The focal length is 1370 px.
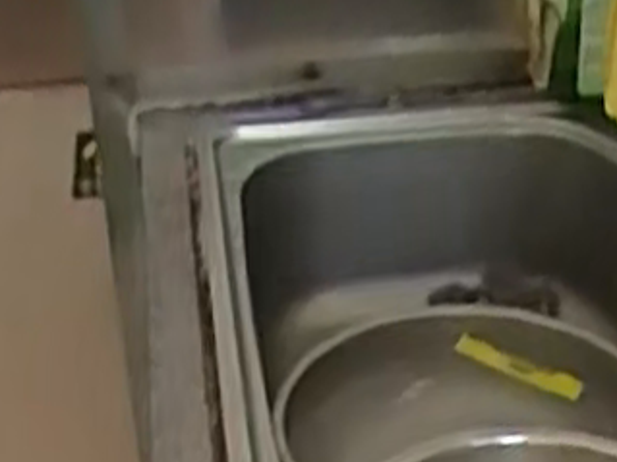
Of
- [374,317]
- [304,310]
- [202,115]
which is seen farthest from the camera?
[202,115]

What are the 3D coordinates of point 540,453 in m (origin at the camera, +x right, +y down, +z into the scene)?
(0.125, 0.121, 0.730)

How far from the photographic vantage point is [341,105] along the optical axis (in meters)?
1.306

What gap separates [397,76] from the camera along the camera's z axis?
1.312 metres

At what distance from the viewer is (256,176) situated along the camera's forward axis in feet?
3.811

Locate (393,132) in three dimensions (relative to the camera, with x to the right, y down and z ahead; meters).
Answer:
(0.079, -0.092, 1.285)

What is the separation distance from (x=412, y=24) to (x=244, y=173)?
326 millimetres

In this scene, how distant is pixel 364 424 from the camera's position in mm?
1111

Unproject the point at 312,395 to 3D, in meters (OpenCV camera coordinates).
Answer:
(0.003, 0.132, 1.106)

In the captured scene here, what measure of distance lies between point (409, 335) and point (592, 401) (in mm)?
169

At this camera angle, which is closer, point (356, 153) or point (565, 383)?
point (565, 383)

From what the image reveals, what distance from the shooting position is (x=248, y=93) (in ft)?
4.296

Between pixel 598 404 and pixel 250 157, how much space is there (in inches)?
14.38

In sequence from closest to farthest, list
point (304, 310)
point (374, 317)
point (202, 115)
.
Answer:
point (374, 317) < point (304, 310) < point (202, 115)

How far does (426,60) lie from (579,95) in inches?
5.98

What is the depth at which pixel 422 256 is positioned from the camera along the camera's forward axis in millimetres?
1306

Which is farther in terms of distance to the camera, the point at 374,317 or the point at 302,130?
the point at 302,130

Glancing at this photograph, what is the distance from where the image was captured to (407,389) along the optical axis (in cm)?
110.0

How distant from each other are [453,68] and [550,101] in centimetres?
10.5

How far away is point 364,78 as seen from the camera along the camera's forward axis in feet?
4.360

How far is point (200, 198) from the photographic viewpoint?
118.0 cm

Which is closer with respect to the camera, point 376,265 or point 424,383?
point 424,383

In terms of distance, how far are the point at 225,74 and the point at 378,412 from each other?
35.5cm
